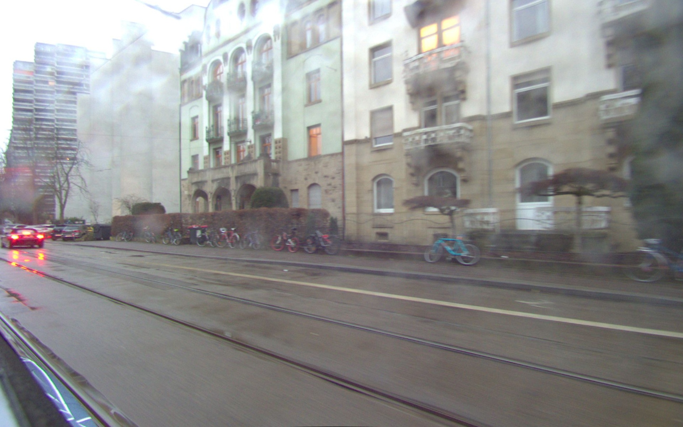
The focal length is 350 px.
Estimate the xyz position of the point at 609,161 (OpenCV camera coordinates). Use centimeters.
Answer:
(978, -177, 1272)

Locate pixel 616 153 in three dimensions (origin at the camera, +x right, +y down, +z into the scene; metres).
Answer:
(9.77, -2.00, 12.38)

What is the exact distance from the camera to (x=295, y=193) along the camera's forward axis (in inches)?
947

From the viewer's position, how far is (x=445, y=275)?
9.04m

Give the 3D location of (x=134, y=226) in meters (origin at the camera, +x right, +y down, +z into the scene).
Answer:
(-14.87, 1.03, 26.23)

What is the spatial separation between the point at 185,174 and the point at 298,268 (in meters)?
25.9

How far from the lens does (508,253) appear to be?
38.8 feet

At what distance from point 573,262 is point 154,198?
128 feet

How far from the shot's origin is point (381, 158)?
19.5 meters

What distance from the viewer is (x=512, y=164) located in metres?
15.3

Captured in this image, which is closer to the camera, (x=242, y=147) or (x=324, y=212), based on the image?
(x=324, y=212)

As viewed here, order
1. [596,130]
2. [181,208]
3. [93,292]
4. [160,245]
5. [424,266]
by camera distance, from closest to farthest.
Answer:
[93,292]
[424,266]
[596,130]
[160,245]
[181,208]

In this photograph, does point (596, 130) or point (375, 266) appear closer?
point (375, 266)

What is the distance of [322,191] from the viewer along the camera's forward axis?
22.2m

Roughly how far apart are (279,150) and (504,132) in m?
14.1

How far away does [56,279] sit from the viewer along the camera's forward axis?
9.56 m

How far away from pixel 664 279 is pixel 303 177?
60.8ft

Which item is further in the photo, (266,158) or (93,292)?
(266,158)

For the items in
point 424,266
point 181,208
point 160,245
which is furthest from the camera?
point 181,208

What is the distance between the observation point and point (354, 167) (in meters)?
20.4

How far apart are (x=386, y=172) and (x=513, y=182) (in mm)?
6415

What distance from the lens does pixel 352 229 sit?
20397 mm

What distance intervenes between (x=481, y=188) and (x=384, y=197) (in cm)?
575
